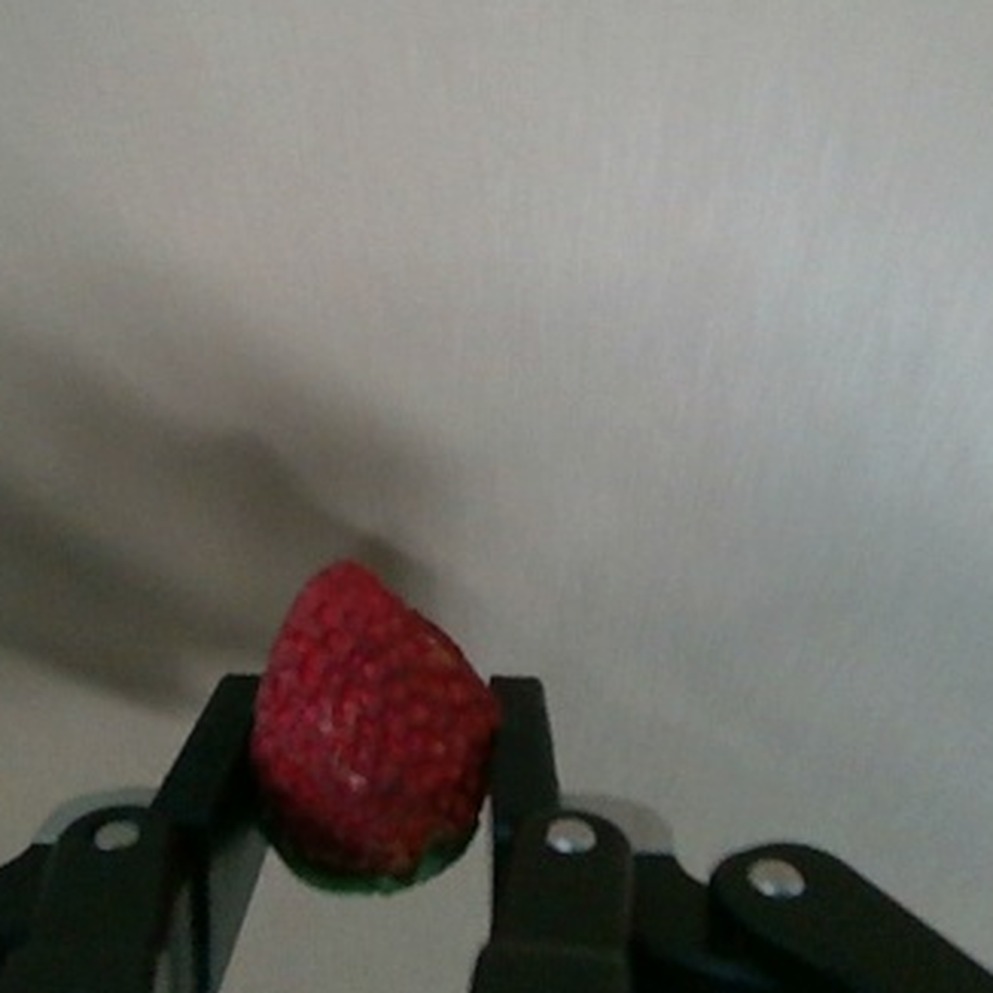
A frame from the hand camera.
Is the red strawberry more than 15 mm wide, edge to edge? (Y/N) Y
